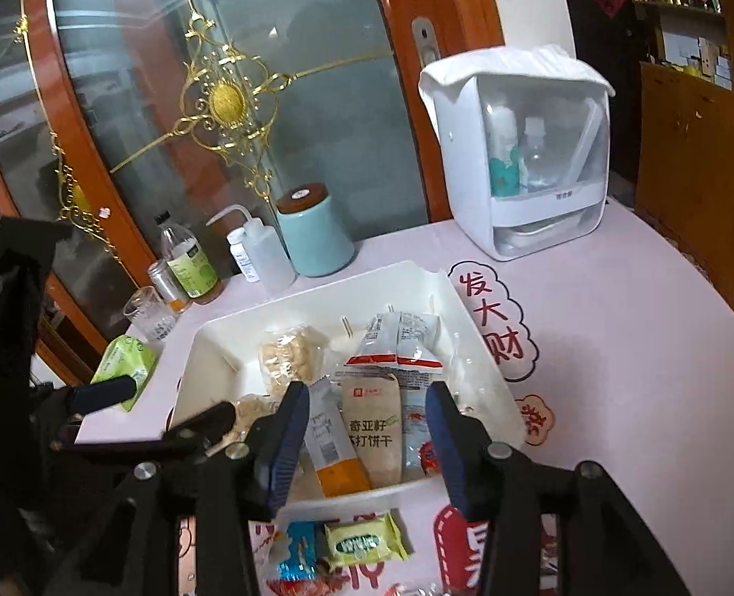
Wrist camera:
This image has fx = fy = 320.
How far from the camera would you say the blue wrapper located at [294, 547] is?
7.7 in.
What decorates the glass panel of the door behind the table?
Gold scrollwork with a round centre
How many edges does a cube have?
12 edges
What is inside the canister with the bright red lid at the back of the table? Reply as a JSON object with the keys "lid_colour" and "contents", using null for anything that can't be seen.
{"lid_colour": "brown", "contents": null}
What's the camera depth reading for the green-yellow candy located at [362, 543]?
8.1 in.
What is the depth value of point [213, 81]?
15.7 in.
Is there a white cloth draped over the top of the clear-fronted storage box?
Yes, there is.
